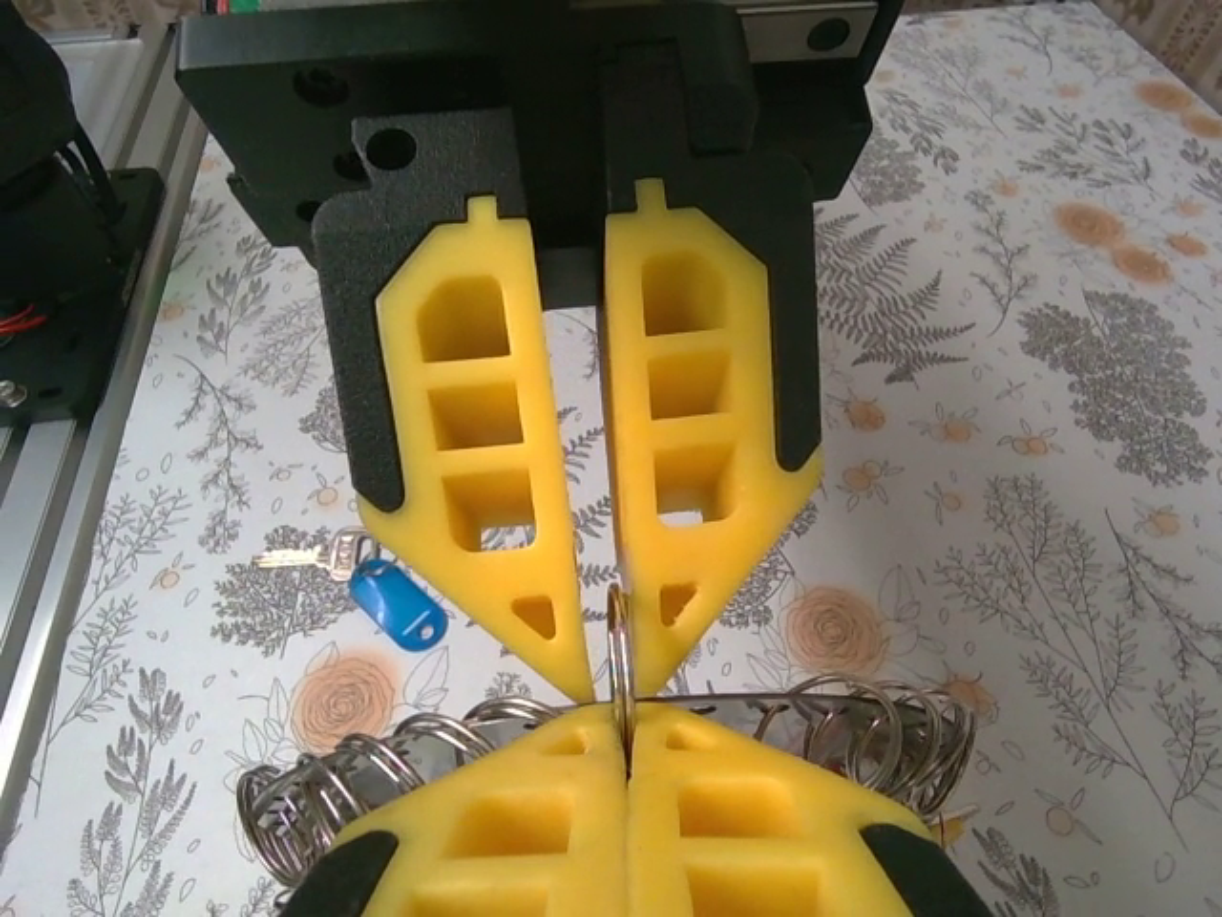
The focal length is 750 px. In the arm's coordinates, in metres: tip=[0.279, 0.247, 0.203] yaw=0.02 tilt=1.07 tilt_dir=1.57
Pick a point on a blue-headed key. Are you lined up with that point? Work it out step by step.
Blue-headed key: at (396, 597)
Spot straight below the gripper: (605, 900)
Error right in the picture ~ -0.085 m
Error up in the picture ~ 0.109 m
Picture right, in the arm's axes = (cos(yaw), sin(yaw)) = (cos(0.02), sin(0.02)) = (1.000, 0.020)
Picture up, in the arm's axes = (-sin(yaw), cos(yaw)) = (-0.020, 1.000)
Move = error right * picture right + error up * picture up = -0.085 * (1.000, 0.020) + 0.109 * (-0.020, 1.000) = (-0.087, 0.107) m
Target = tip + move = (0.279, 0.247) + (-0.087, 0.107) = (0.192, 0.354) m
Length of the move = sqrt((-0.087)**2 + 0.107**2) = 0.138 m
Lined up (within 0.02 m)? 0.138 >= 0.02, so no
